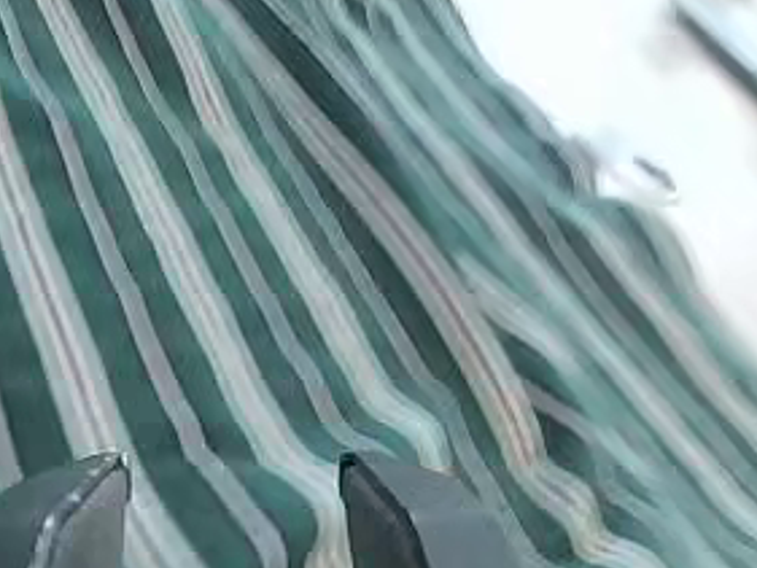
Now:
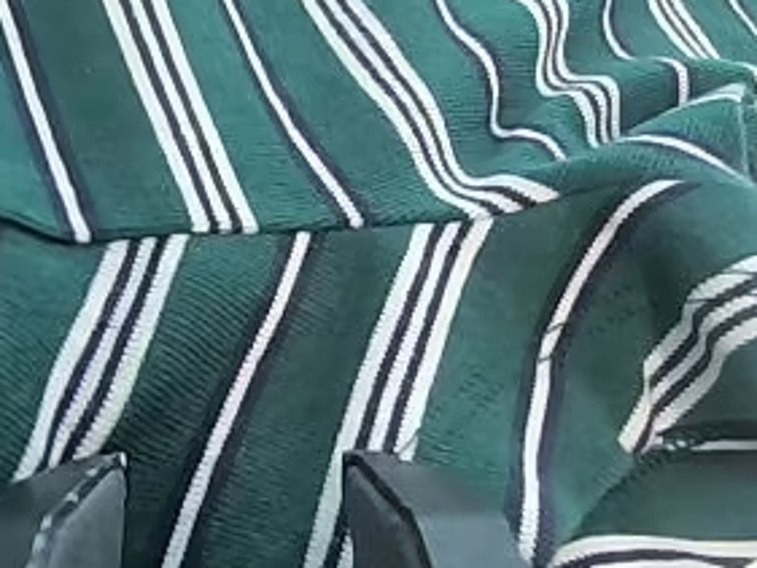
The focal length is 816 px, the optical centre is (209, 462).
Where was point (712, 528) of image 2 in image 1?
out of view
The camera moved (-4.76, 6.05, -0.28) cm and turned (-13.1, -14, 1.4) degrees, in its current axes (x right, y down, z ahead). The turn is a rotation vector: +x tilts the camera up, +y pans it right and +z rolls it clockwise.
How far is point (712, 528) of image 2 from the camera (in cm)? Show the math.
In image 1: out of view, so can't triangulate
Depth by eye ~ 10.2 cm
